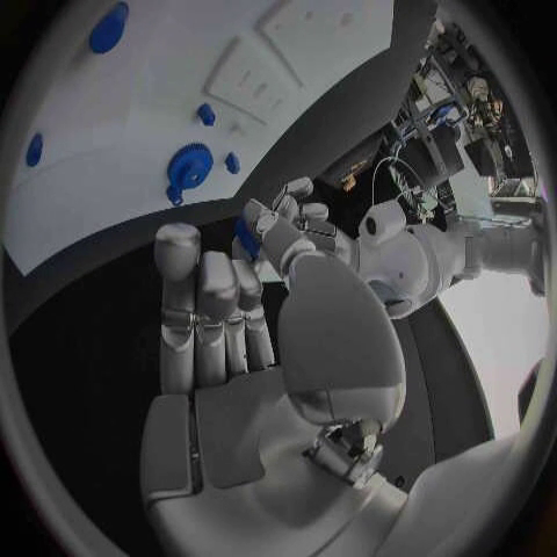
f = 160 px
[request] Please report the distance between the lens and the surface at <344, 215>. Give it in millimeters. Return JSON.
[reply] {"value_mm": 2394}
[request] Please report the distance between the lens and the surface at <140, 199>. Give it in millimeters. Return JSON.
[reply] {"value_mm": 148}
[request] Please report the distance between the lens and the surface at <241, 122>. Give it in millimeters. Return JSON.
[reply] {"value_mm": 158}
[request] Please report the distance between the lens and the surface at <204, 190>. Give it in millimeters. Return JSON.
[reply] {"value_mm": 240}
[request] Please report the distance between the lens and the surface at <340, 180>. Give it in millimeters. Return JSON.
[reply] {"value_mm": 1557}
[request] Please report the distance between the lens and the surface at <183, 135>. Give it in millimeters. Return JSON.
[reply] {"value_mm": 124}
